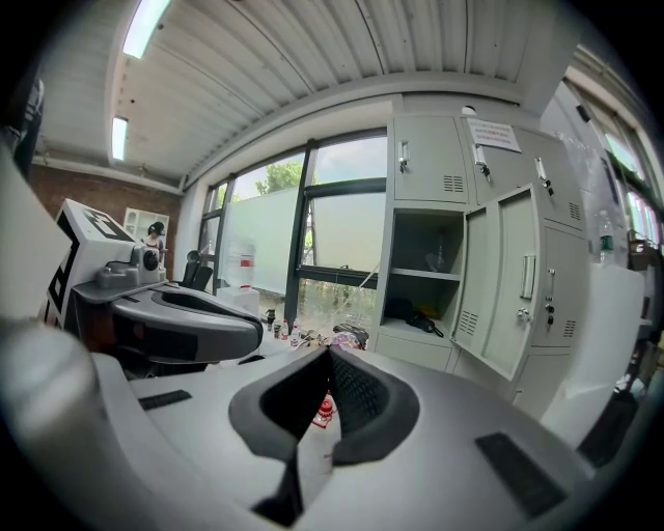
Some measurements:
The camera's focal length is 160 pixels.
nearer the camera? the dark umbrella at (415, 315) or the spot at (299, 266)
dark umbrella at (415, 315)
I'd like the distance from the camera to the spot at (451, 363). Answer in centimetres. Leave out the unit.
39.9
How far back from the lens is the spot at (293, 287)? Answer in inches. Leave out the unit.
60.3
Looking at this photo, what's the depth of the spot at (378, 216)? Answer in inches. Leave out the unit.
51.5
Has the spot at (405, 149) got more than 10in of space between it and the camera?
yes
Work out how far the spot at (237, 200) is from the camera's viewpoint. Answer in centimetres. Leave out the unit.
219.6
